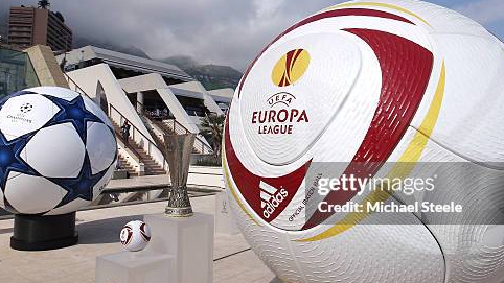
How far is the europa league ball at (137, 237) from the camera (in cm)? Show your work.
Endpoints: (136, 219), (135, 251)
True size: about 30.0 cm
Size in the image = sqrt((136 - 135)^2 + (251 - 219)^2) = 32 px
Focal length: about 430 px
Distance = focal length * true size / size in the image = 430 * 30.0 / 32 = 403.1 cm
